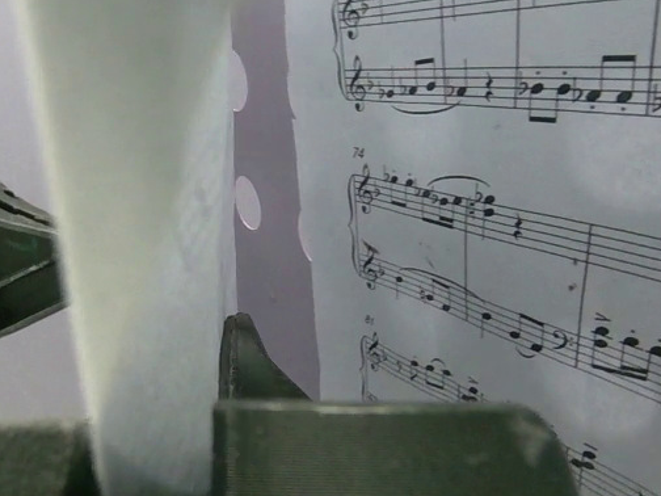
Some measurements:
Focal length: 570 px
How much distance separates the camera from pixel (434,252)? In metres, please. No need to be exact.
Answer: 0.13m
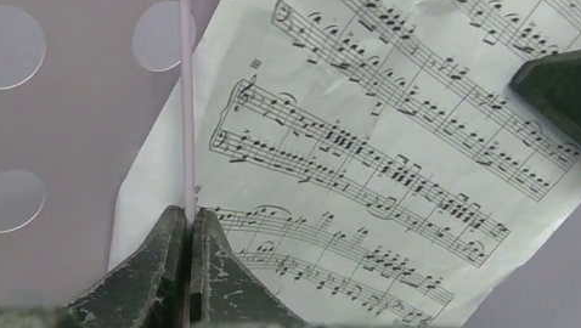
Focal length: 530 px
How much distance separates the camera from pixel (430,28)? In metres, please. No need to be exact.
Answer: 0.20m
